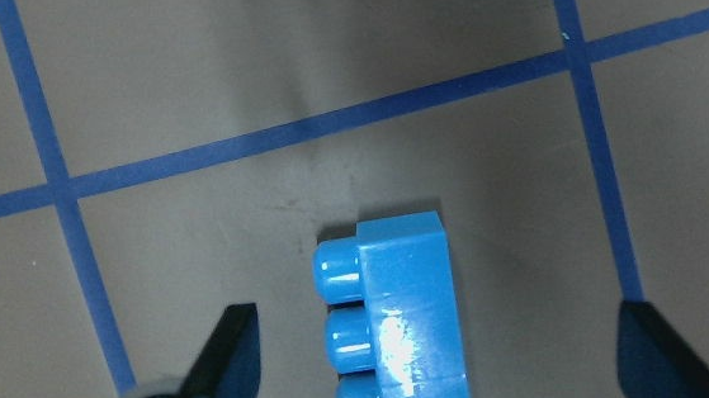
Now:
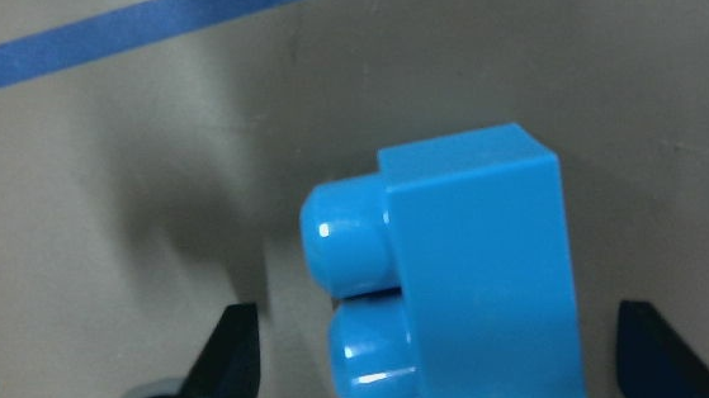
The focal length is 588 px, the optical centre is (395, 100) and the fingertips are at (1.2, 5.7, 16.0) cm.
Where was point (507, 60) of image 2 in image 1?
[431, 175]
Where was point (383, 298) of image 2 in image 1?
[355, 306]
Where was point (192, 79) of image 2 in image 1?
[256, 179]
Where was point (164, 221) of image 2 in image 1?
[236, 259]
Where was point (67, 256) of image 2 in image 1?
[180, 278]
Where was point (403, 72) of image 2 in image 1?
[372, 180]
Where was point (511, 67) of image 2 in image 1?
[433, 179]
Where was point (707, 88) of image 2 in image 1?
[548, 194]
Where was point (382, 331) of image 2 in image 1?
[353, 324]
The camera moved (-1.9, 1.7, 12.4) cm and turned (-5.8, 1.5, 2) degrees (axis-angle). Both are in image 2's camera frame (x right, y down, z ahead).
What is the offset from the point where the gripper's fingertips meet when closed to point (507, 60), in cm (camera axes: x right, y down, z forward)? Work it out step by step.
Same point in image 1: (431, 175)
Lens distortion: small
With the camera's turn undone = (431, 175) rotated by (5.8, -1.5, -2) degrees = (417, 114)
Shift in x = 417 - 507 = -90 px
Pixels from centre = 417 - 395 = 22 px
Depth = (focal length * move right - pixels from centre * move ahead) / shift = (588 * (-1.9) - 22 * 12.4) / (-90) = (-1117.2 - 272.8) / (-90) = -1390 / (-90) = 15.4 cm
Right of the camera = (x - centre x) * depth / focal length = (507 - 395) * 15.4 / 588 = 2.9 cm
Down from the camera = (y - centre y) * depth / focal length = (60 - 100) * 15.4 / 588 = -1.0 cm
Offset = (right, down, depth) - fingertips = (2.9, -1.0, 15.4) - (1.2, 5.7, 16.0) = (1.7, -6.7, -0.6) cm
Between the fingers? no
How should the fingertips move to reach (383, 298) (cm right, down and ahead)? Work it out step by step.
Same point in image 1: (355, 306)
Lens distortion: small
With the camera's turn undone = (355, 306) rotated by (5.8, -1.5, -2) degrees = (347, 243)
Shift in y = 243 - 298 = -55 px
Pixels from centre = 243 - 100 = 143 px
Depth = (focal length * move down - pixels from centre * move ahead) / shift = (588 * 1.7 - 143 * 12.4) / (-55) = (999.6 - 1773.2) / (-55) = -773.6 / (-55) = 14.1 cm
Right of the camera = (x - centre x) * depth / focal length = (383 - 395) * 14.1 / 588 = -0.3 cm
Down from the camera = (y - centre y) * depth / focal length = (298 - 100) * 14.1 / 588 = 4.7 cm
Offset = (right, down, depth) - fingertips = (-0.3, 4.7, 14.1) - (1.2, 5.7, 16.0) = (-1.5, -1.0, -1.9) cm
Between the fingers? maybe
